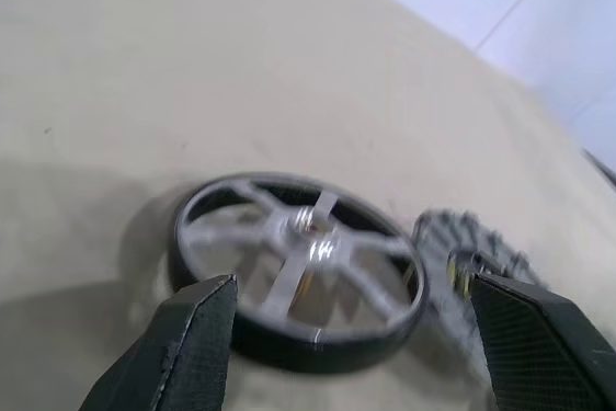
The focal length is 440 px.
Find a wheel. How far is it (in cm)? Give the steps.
Location: (352, 261)
Edges: (173, 233), (420, 315)
Span in the image = √((420 - 173)² + (315 - 233)²) = 260 px
True span ≈ 7.7 cm
Depth = focal length × true span / span in the image = 440 × 7.7 / 260 = 13.0 cm
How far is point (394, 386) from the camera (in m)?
0.152
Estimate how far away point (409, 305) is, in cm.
14.0
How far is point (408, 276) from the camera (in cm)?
14.9
